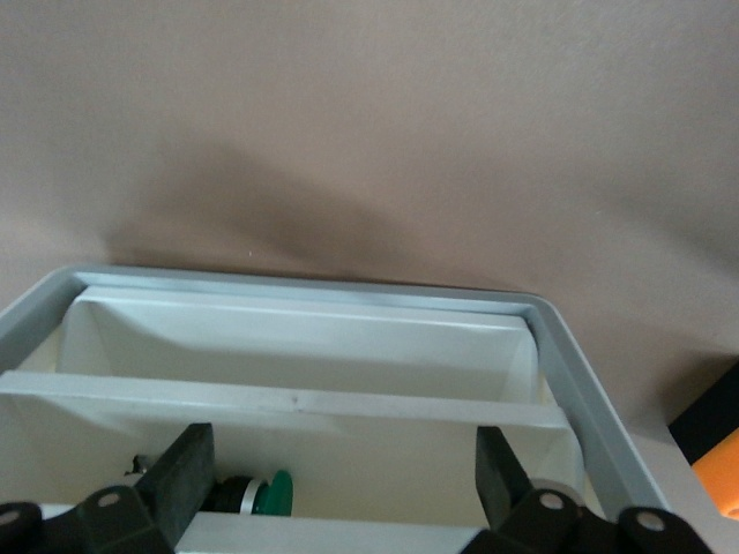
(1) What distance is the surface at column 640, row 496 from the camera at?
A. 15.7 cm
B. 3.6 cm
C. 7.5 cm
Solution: A. 15.7 cm
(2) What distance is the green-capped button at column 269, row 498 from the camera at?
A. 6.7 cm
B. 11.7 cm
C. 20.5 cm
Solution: C. 20.5 cm
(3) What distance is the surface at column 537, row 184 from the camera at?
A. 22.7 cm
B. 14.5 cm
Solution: A. 22.7 cm
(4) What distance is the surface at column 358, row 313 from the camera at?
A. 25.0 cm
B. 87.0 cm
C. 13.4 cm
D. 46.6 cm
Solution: A. 25.0 cm
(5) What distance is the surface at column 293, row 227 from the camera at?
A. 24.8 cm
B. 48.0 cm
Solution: A. 24.8 cm
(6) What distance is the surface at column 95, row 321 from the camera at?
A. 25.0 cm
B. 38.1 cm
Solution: A. 25.0 cm
